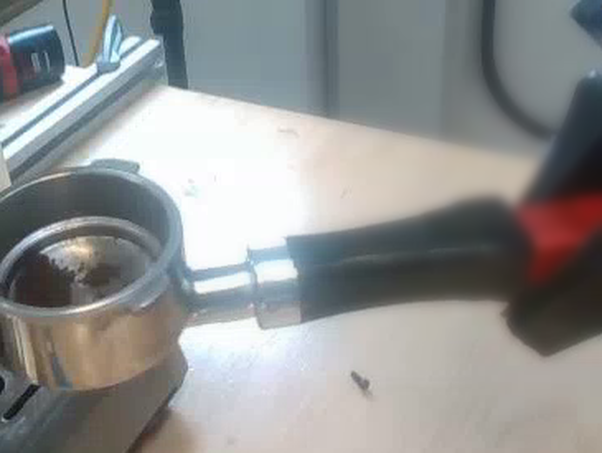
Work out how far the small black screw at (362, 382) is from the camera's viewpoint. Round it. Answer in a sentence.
From the lens, the small black screw at (362, 382) is about 53 centimetres away.
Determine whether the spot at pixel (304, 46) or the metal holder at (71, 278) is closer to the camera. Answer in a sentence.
Comparing the spot at pixel (304, 46) and the metal holder at (71, 278), the smaller distance from the camera belongs to the metal holder at (71, 278).
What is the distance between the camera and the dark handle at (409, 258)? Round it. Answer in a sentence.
The dark handle at (409, 258) is at a depth of 30 centimetres.
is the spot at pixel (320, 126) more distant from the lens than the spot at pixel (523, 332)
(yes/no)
Yes
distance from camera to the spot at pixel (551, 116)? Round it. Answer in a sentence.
The camera is separated from the spot at pixel (551, 116) by 148 centimetres.
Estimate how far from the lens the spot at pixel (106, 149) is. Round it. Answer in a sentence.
The spot at pixel (106, 149) appears at a camera distance of 74 centimetres.
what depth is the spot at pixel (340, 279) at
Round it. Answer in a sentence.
The distance from the camera to the spot at pixel (340, 279) is 30 centimetres.
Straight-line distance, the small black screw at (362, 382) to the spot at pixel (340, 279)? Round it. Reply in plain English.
Straight-line distance, the small black screw at (362, 382) to the spot at pixel (340, 279): 24 centimetres.
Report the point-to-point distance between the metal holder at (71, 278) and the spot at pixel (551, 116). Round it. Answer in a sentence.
Measured in 3D, the distance from the metal holder at (71, 278) to the spot at pixel (551, 116) is 127 centimetres.
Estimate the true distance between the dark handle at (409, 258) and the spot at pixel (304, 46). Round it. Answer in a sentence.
The distance from the dark handle at (409, 258) to the spot at pixel (304, 46) is 117 centimetres.
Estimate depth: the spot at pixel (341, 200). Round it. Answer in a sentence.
The spot at pixel (341, 200) appears at a camera distance of 67 centimetres.
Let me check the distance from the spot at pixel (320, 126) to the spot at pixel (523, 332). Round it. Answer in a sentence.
A straight line from the spot at pixel (320, 126) to the spot at pixel (523, 332) would be 46 centimetres long.
